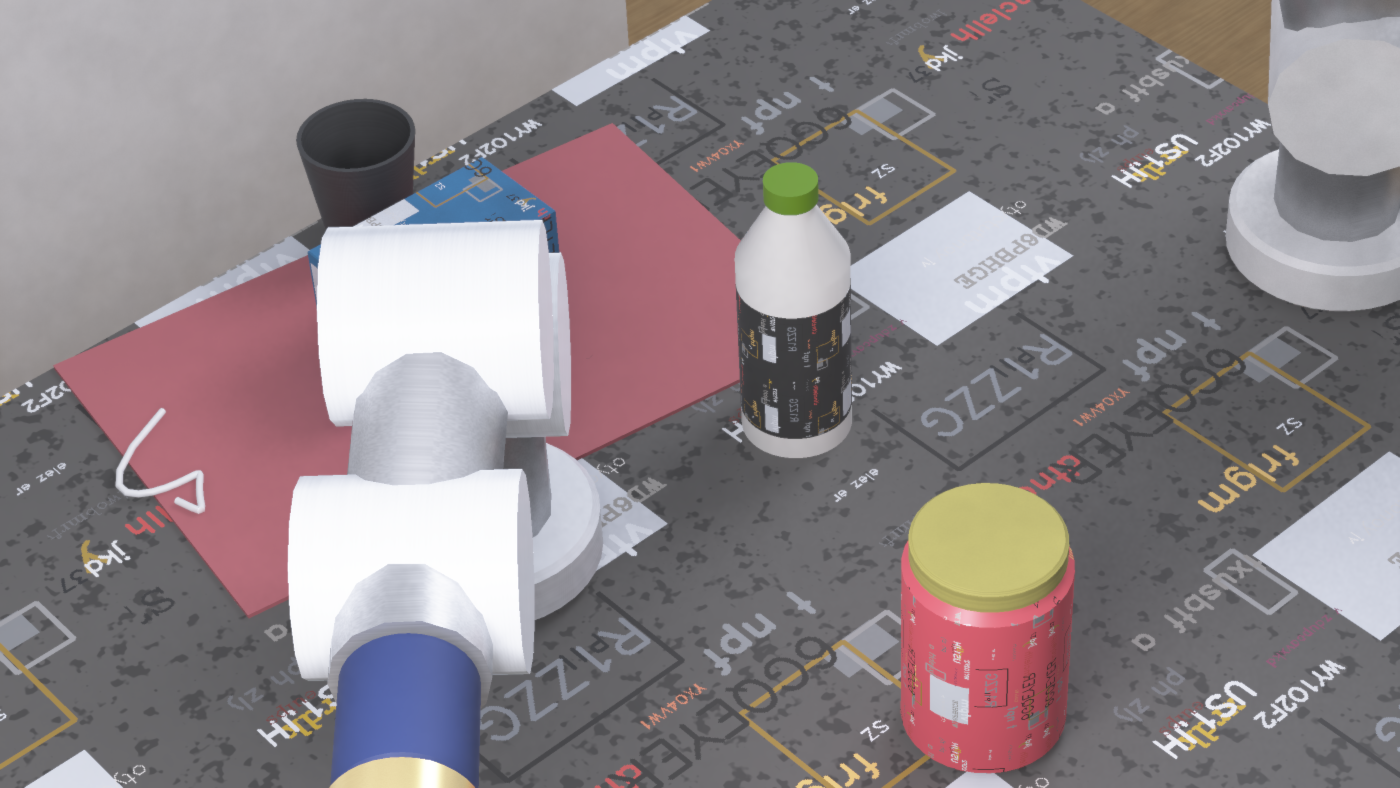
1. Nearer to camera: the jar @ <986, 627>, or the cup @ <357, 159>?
the jar
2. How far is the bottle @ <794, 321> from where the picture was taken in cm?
169 centimeters
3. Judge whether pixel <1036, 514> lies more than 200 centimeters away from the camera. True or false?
false
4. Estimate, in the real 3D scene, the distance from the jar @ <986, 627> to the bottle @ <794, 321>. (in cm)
26 centimeters
